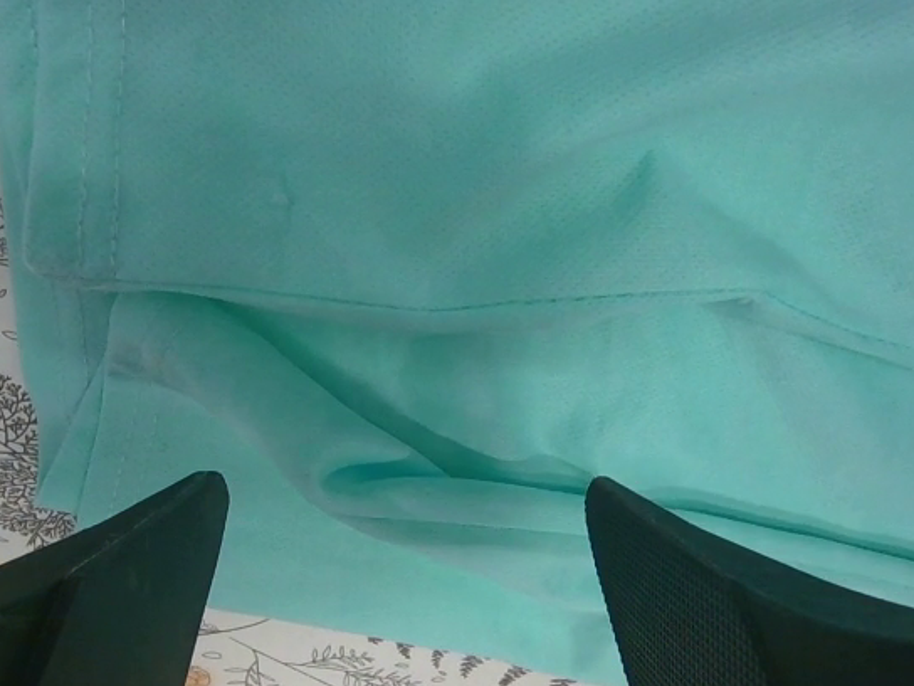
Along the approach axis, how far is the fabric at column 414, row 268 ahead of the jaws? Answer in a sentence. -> Looking down the gripper's axis, the fingertips are behind the fabric at column 414, row 268 by 4 cm.
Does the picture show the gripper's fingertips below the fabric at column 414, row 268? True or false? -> True.
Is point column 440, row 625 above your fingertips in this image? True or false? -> False.
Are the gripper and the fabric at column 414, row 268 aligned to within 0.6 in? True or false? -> False
